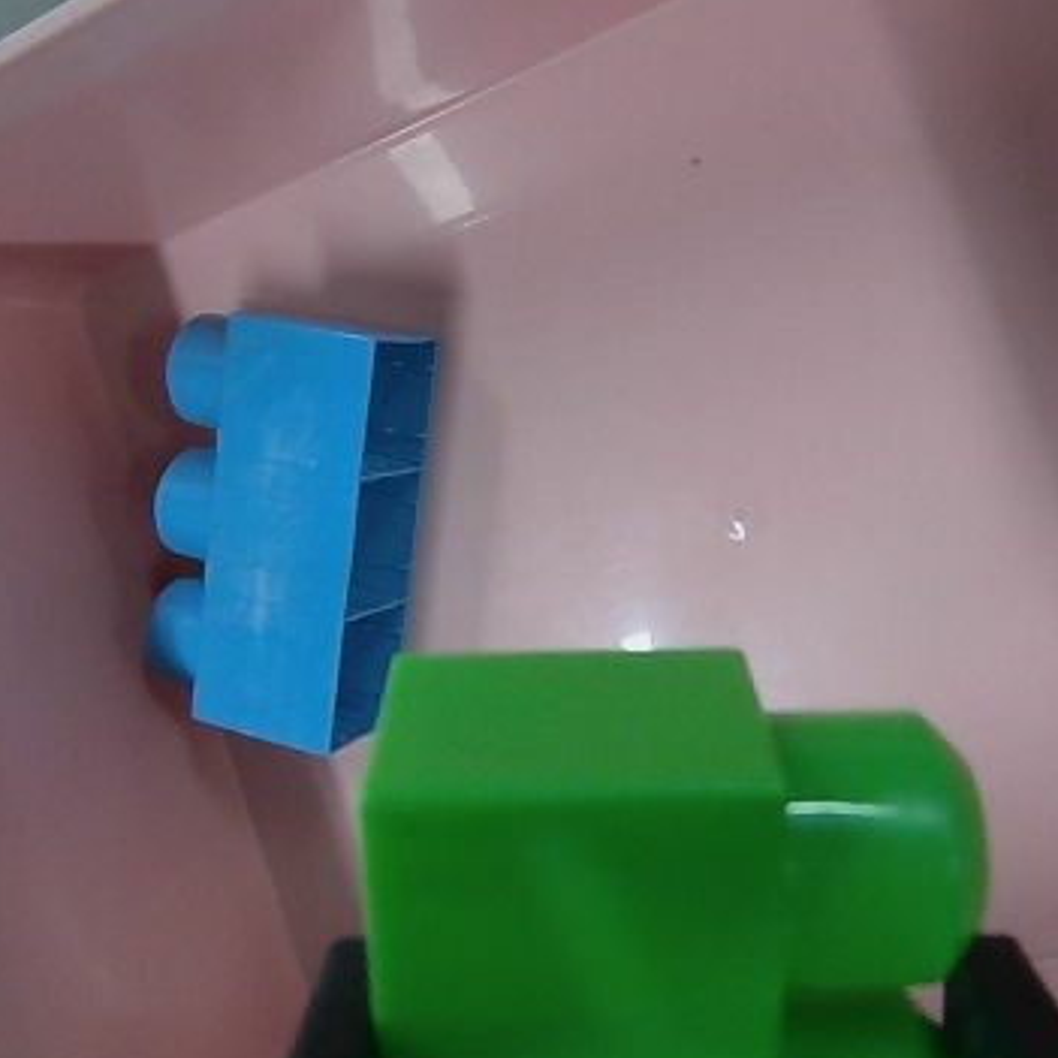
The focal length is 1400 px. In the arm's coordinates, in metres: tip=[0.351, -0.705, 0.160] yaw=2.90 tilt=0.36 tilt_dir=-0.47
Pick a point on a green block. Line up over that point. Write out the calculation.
Green block: at (592, 926)
Spot straight below the gripper: (669, 1005)
Offset right in the image ≈ 0.002 m
Offset up in the image ≈ 0.020 m
Image right, in the arm's axes = (cos(yaw), sin(yaw)) = (cos(2.90), sin(2.90)) = (-0.971, 0.239)
Image up, in the arm's axes = (-sin(yaw), cos(yaw)) = (-0.239, -0.971)
Move = offset right · image right + offset up · image up = 0.002 · (-0.971, 0.239) + 0.020 · (-0.239, -0.971) = (-0.007, -0.019) m
Goal = tip + move = (0.351, -0.705) + (-0.007, -0.019) = (0.344, -0.724) m
Distance to move = √((-0.007)² + (-0.019)²) = 0.02025 m
Lined up to begin with (within 0.02 m)? 0.02025 ≥ 0.02, so no
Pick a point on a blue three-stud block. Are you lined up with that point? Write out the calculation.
Blue three-stud block: at (296, 532)
Spot straight below the gripper: (669, 1005)
Offset right in the image ≈ -0.119 m
Offset up in the image ≈ 0.048 m
Image right, in the arm's axes = (cos(yaw), sin(yaw)) = (cos(2.90), sin(2.90)) = (-0.971, 0.239)
Image up, in the arm's axes = (-sin(yaw), cos(yaw)) = (-0.239, -0.971)
Move = offset right · image right + offset up · image up = -0.119 · (-0.971, 0.239) + 0.048 · (-0.239, -0.971) = (0.104, -0.075) m
Goal = tip + move = (0.351, -0.705) + (0.104, -0.075) = (0.455, -0.780) m
Distance to move = √(0.104² + (-0.075)²) = 0.128 m
Lined up (within 0.02 m)? 0.128 ≥ 0.02, so no
